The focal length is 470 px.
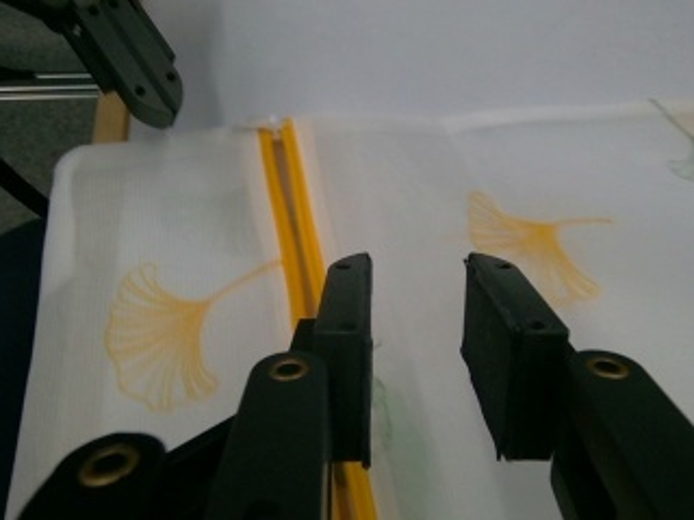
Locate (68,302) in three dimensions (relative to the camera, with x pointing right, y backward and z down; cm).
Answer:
(-9.0, -15.9, 1.4)

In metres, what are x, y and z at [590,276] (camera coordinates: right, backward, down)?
(0.092, -0.171, 0.006)

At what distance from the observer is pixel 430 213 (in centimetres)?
18.6

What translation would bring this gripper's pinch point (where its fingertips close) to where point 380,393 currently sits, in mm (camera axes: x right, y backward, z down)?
(-6, -36, 35)

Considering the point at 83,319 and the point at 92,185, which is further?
the point at 92,185

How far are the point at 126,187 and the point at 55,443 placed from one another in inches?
3.62

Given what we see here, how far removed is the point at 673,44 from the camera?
0.870 ft

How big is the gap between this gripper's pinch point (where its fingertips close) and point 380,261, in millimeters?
62

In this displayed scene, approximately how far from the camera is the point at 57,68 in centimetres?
114.5

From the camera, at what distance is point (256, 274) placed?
0.548ft

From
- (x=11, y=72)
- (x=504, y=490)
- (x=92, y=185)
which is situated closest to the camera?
(x=504, y=490)

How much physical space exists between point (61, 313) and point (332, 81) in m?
0.149

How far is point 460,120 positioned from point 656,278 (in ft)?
0.352

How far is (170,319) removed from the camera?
0.515 feet

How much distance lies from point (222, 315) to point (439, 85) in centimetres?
15.2

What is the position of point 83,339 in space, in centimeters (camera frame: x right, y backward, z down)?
(-8.2, -15.3, 2.5)

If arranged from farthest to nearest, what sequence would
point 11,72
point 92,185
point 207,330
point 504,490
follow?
point 11,72 → point 92,185 → point 207,330 → point 504,490

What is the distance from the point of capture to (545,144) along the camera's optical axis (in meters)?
0.212

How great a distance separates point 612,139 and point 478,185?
0.078 meters

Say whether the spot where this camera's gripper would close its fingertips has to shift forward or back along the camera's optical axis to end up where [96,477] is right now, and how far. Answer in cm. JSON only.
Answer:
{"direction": "back", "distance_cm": 5.7}

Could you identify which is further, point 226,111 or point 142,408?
point 226,111

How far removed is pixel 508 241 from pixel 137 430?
5.54 inches

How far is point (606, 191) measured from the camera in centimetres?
19.5

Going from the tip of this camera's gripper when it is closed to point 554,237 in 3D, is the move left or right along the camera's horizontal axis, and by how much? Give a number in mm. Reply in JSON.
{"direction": "right", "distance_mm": 65}

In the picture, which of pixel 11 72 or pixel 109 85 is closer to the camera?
pixel 109 85

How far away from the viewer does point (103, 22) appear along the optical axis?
0.156 meters

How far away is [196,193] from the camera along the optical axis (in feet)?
0.605
